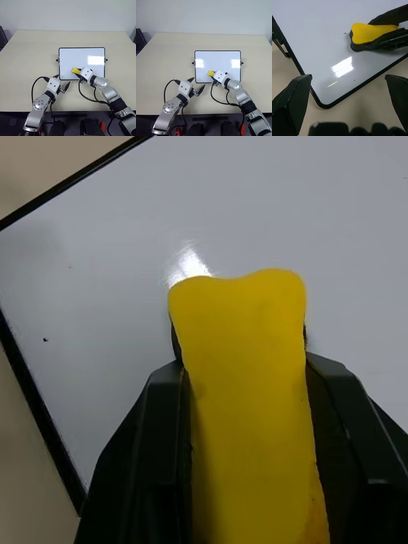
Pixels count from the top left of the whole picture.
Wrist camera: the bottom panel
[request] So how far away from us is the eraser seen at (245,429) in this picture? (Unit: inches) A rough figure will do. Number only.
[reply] 3
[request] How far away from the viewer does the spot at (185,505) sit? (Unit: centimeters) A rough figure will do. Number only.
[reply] 7
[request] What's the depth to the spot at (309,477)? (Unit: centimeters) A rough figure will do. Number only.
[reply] 8
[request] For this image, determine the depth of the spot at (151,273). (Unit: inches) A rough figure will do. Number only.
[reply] 5
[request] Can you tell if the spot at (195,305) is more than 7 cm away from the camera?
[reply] yes
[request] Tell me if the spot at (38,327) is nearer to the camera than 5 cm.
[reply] no
